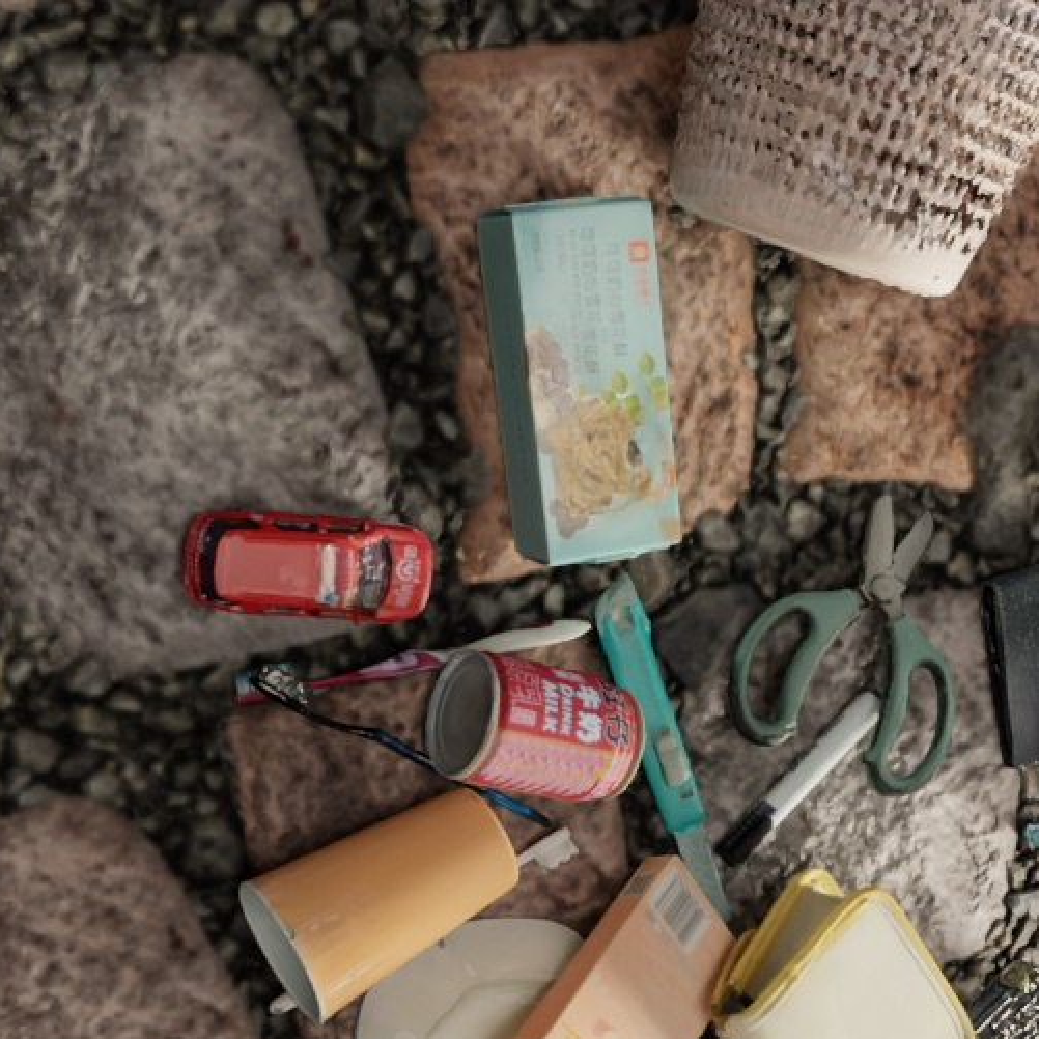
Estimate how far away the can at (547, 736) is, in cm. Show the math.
Edge pixels: (426, 707), (640, 757)
Actual size ≈ 11.1 cm
Size in pixels = √((640 - 426)² + (757 - 707)²) = 220 px
Focal length ≈ 1900 px
Distance = focal length × actual size / size in pixels = 1900 × 11.1 / 220 = 95.9 cm
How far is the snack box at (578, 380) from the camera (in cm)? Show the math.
Edge pixels: (564, 199), (597, 563)
Actual size ≈ 18.1 cm
Size in pixels = √((597 - 564)² + (563 - 199)²) = 365 px
Distance = focal length × actual size / size in pixels = 1900 × 18.1 / 365 = 94.2 cm
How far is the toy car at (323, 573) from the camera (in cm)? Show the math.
Edge pixels: (183, 558), (434, 575)
Actual size ≈ 12.0 cm
Size in pixels = √((434 - 183)² + (575 - 558)²) = 252 px
Distance = focal length × actual size / size in pixels = 1900 × 12.0 / 252 = 90.5 cm
